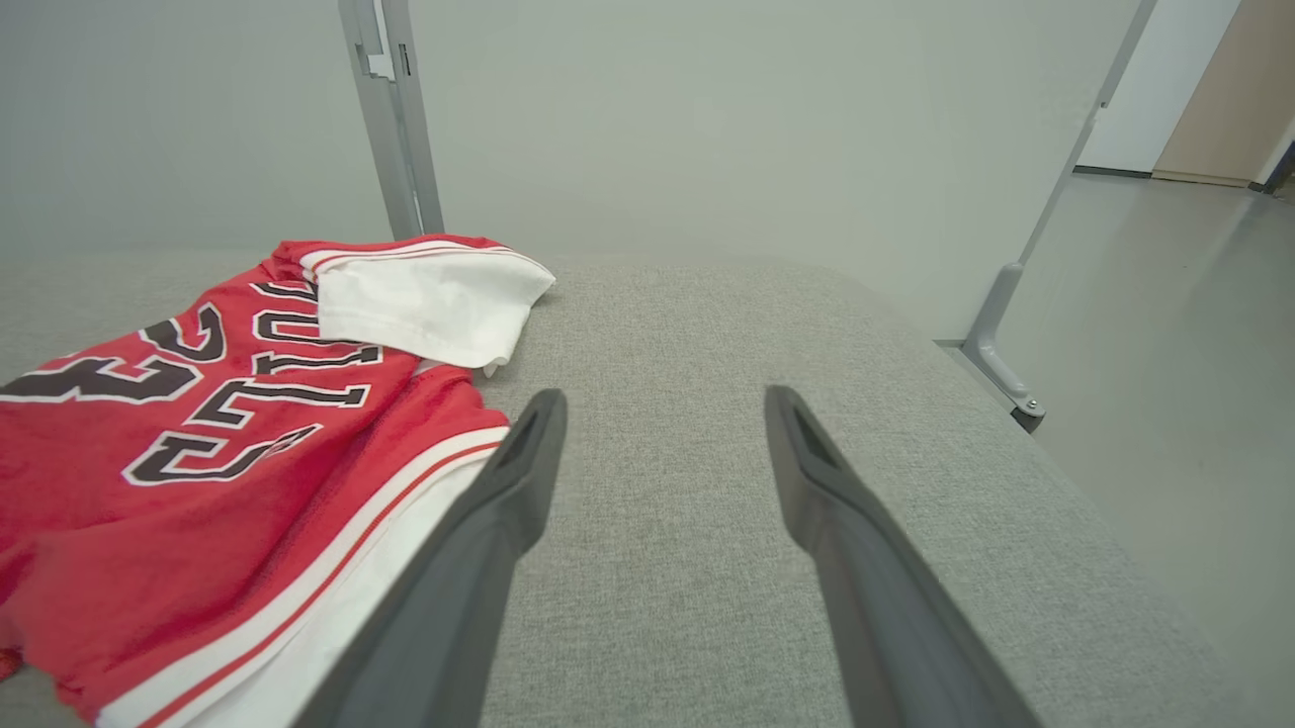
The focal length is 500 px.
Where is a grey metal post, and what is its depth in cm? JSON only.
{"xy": [390, 110], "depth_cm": 60.8}
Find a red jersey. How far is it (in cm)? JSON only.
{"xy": [203, 484], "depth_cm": 18.6}
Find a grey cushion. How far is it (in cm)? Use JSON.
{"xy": [707, 324], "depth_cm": 35.6}
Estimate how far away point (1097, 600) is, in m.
0.212
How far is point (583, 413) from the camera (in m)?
0.268
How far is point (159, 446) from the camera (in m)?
0.191
